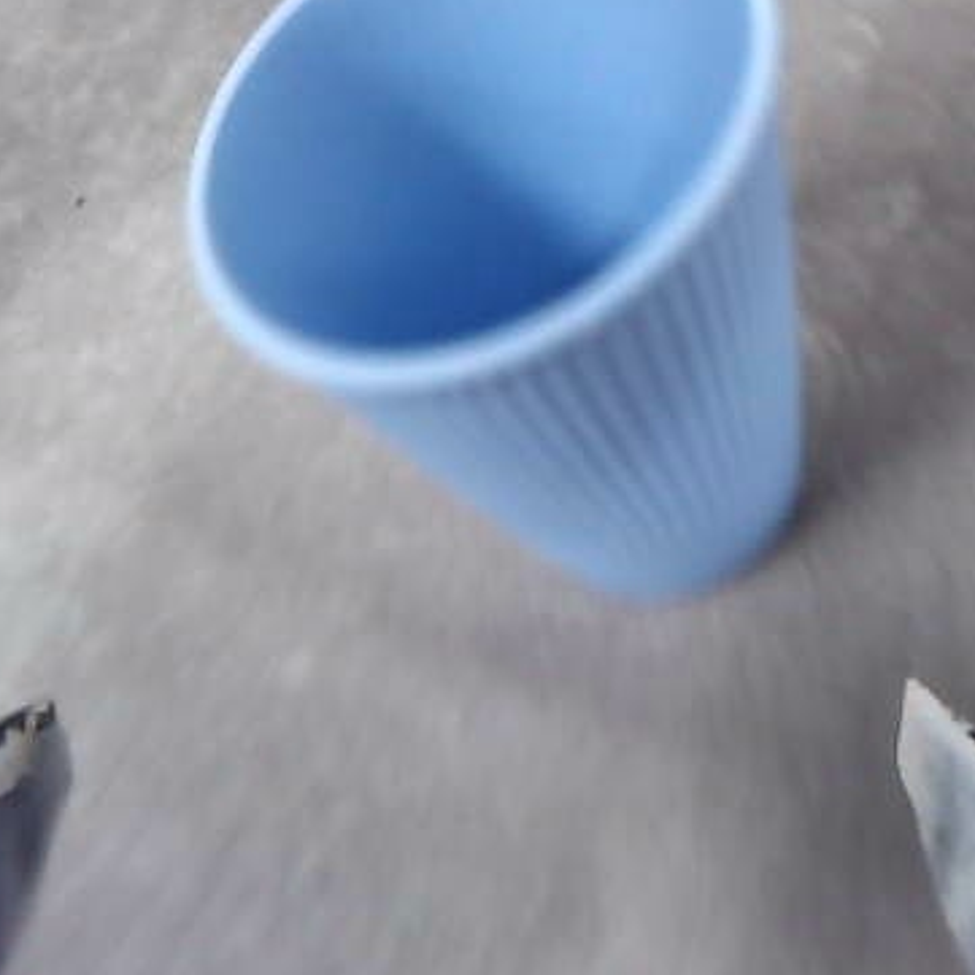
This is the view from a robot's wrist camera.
**Question:** Along the direction of approach, how far does the cup at pixel (490, 187) lie ahead of the tips?
**Answer:** 10.7 centimeters

**Question:** For the hand to aim right at the cup at pixel (490, 187), up or down according to its camera?
**Answer:** up

